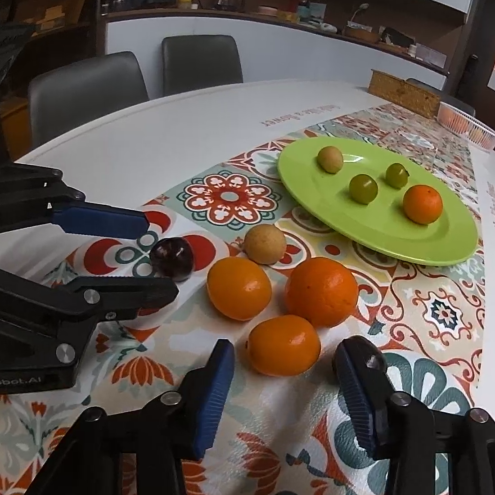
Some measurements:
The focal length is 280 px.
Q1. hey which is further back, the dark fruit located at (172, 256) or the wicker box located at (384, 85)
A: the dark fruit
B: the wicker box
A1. B

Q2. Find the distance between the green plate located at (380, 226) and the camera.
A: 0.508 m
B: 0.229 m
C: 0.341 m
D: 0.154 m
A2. B

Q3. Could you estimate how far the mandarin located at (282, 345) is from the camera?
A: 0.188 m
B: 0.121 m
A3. B

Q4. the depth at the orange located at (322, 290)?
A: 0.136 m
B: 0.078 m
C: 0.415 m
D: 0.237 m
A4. A

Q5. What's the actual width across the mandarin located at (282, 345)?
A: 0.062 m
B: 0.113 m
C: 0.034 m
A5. C

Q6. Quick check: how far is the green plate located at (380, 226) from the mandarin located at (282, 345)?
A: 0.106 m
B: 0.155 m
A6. B

